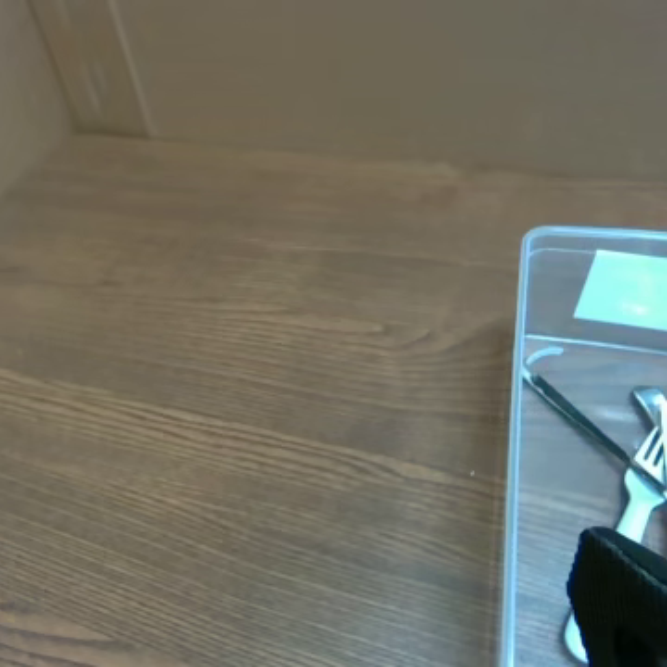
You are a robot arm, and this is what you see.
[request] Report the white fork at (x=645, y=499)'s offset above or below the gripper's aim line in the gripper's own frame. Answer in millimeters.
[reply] down: 180 mm
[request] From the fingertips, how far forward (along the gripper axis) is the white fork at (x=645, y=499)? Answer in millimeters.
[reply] 215 mm
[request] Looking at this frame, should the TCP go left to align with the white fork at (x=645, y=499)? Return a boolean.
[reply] false
